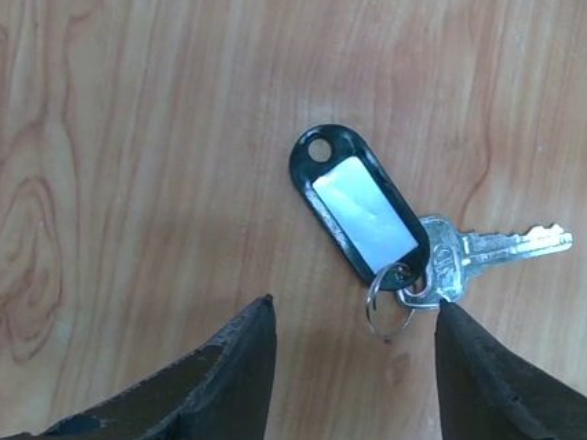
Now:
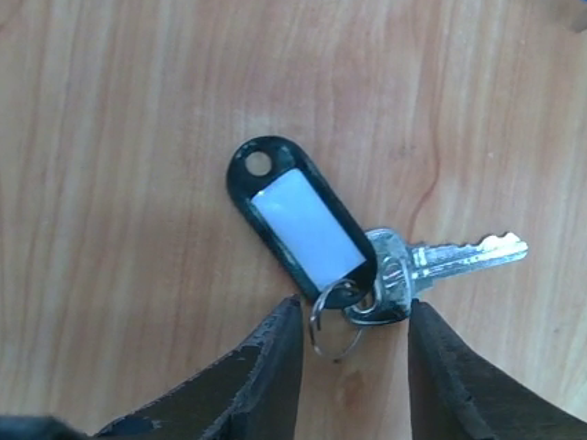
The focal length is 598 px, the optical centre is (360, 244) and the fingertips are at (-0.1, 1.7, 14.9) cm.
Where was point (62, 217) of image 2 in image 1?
[135, 195]
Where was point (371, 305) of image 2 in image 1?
[422, 289]
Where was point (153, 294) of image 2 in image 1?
[217, 271]
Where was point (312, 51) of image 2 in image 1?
[373, 45]
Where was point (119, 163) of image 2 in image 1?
[189, 146]
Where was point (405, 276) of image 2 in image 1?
[455, 262]
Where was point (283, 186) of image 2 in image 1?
[342, 173]
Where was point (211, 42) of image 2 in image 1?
[279, 34]
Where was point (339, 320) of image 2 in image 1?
[392, 302]
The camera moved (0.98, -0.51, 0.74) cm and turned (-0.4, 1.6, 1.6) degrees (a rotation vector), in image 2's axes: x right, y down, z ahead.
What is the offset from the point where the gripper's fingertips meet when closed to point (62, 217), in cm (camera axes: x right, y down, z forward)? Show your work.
Same point in image 1: (135, 195)
Lens distortion: small
Without the rotation = (135, 195) rotated by (0.4, -1.6, -1.6) degrees = (114, 197)
Shift in x = 114 - 62 = 52 px
Pixels from centre = 114 - 360 = -246 px
Depth = (focal length × move right - pixels from centre × move ahead) / shift = (598 × 0.98 - (-246) × 0.74) / 52 = (586.04 - (-182.04)) / 52 = 768.08 / 52 = 14.8 cm
Right of the camera = (x - centre x) × depth / focal length = (62 - 360) × 14.8 / 598 = -7.4 cm
Down from the camera = (y - centre y) × depth / focal length = (217 - 244) × 14.8 / 598 = -0.7 cm
Offset = (right, down, depth) - fingertips = (-7.4, -0.7, 14.8) - (-0.1, 1.7, 14.9) = (-7.3, -2.4, -0.1) cm
Is that point where the fingertips would close? no
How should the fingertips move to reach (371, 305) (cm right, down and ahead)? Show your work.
Same point in image 1: (422, 289)
Lens distortion: small
Without the rotation = (422, 289) rotated by (0.4, -1.6, -1.6) degrees = (406, 283)
Shift in x = 406 - 371 = 35 px
Pixels from centre = 406 - 360 = 46 px
Depth = (focal length × move right - pixels from centre × move ahead) / shift = (598 × 0.98 - 46 × 0.74) / 35 = (586.04 - 34.04) / 35 = 552 / 35 = 15.8 cm
Right of the camera = (x - centre x) × depth / focal length = (371 - 360) × 15.8 / 598 = 0.3 cm
Down from the camera = (y - centre y) × depth / focal length = (305 - 244) × 15.8 / 598 = 1.6 cm
Offset = (right, down, depth) - fingertips = (0.3, 1.6, 15.8) - (-0.1, 1.7, 14.9) = (0.4, -0.1, 0.9) cm
Is that point where the fingertips would close? maybe
